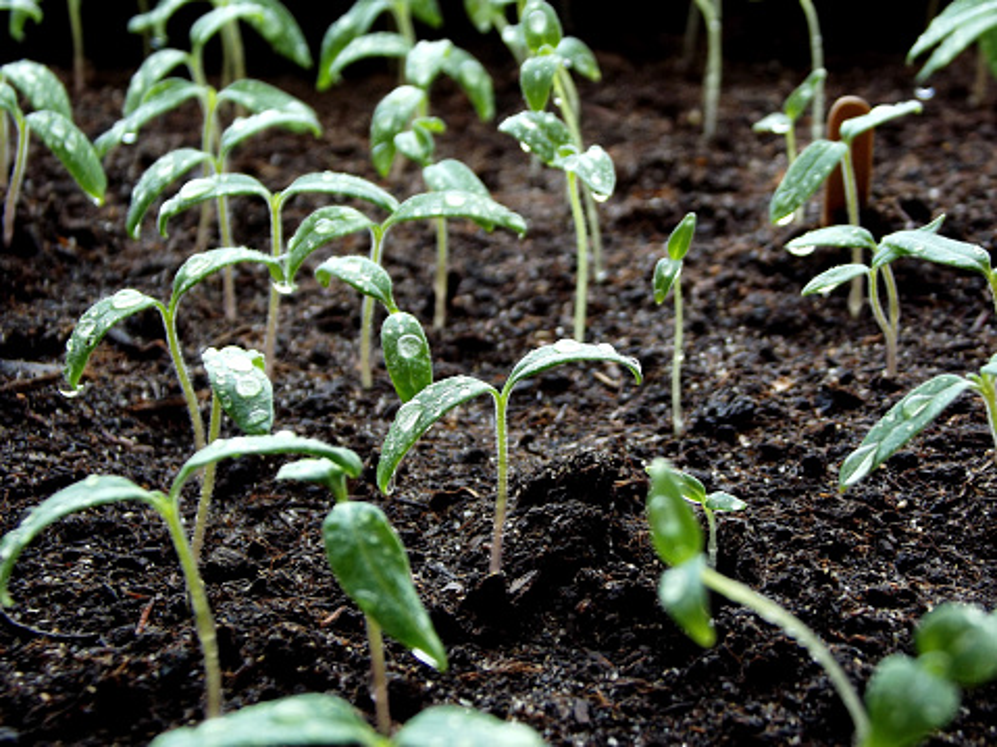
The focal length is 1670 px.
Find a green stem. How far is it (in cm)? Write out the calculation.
Location: (196, 606)
Opposite edges: (171, 498), (219, 714)
Size in pixels = √((219 − 171)² + (714 − 498)²) = 221 px
Physical size ≈ 3.2 cm
Depth = focal length × physical size ÷ size in pixels = 1670 × 3.2 ÷ 221 = 24.2 cm
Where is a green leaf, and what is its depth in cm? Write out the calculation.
Location: (265, 450)
Opposite edges: (184, 462), (350, 450)
Size in pixels = √((350 − 184)² + (462 − 450)²) = 166 px
Physical size ≈ 2.3 cm
Depth = focal length × physical size ÷ size in pixels = 1670 × 2.3 ÷ 166 = 23.1 cm
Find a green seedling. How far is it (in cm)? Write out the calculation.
Location: (373, 577)
Opposite edges: (323, 460), (390, 733)
Size in pixels = √((390 − 323)² + (733 − 460)²) = 281 px
Physical size ≈ 3.8 cm
Depth = focal length × physical size ÷ size in pixels = 1670 × 3.8 ÷ 281 = 22.6 cm
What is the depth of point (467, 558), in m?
0.286
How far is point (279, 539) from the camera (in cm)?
29.3
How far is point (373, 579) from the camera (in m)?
0.227
